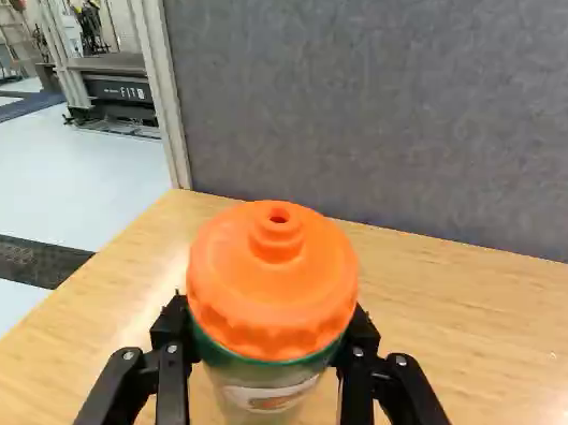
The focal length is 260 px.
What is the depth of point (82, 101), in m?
2.570
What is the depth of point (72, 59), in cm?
242.1
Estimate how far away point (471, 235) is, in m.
0.475
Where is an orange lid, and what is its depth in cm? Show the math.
Position in the image: (272, 269)
Endpoints: (187, 281), (357, 281)
Apparent span = 357 - 187 = 170 px
True span ≈ 6.4 cm
Depth = focal length * true span / apparent span = 260 * 6.4 / 170 = 9.8 cm
